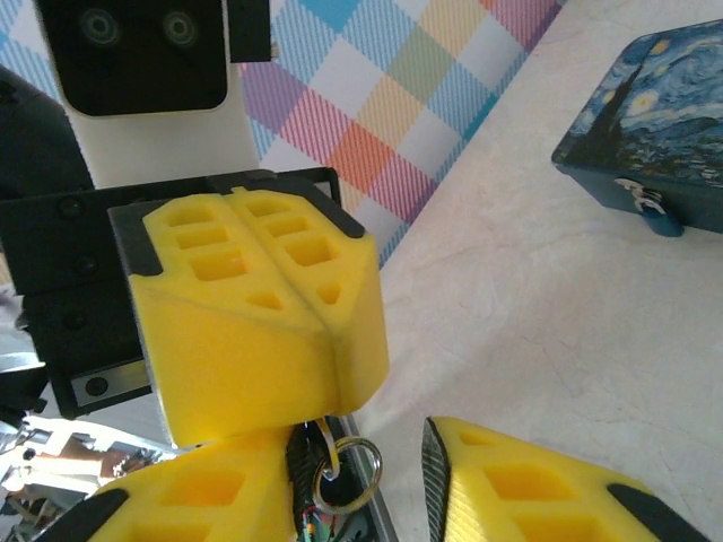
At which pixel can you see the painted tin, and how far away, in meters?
(661, 113), 0.318 meters

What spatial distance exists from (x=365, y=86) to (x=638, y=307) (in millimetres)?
517

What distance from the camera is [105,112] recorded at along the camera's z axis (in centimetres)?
11.8

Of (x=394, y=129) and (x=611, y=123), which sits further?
(x=394, y=129)

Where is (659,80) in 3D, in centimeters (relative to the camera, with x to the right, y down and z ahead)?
(23.0, -14.6, 33.4)

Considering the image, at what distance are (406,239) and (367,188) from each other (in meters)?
0.114

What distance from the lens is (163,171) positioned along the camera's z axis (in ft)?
0.446

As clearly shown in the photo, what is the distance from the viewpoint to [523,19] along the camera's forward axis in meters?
0.720

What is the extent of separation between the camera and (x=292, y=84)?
0.666 metres

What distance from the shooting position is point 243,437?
8.0 cm

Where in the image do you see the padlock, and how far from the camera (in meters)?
(652,208), 0.337 meters

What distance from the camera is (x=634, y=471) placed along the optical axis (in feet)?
0.956

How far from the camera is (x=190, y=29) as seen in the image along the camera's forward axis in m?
0.114

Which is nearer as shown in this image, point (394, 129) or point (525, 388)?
point (525, 388)

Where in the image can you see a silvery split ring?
(348, 478)

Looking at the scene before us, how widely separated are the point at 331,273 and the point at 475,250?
1.626ft

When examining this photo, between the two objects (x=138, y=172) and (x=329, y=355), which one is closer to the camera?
(x=329, y=355)

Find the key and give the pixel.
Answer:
(334, 455)

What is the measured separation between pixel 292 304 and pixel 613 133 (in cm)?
36.7

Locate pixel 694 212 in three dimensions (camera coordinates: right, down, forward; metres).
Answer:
(0.240, -0.042, 0.312)

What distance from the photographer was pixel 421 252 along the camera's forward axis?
0.660 metres
